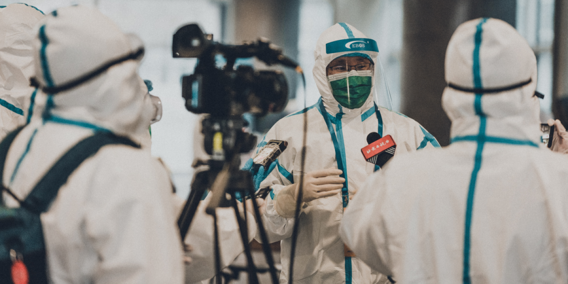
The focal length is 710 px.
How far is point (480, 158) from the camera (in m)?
1.750
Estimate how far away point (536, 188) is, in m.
1.723
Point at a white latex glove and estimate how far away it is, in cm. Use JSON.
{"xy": [310, 190], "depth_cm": 211.0}
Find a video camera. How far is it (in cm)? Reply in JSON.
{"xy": [227, 79], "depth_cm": 175.0}
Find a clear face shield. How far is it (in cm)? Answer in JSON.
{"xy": [357, 81], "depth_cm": 234.9}
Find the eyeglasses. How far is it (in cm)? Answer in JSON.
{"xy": [351, 68], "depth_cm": 238.6}
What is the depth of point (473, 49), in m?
1.750
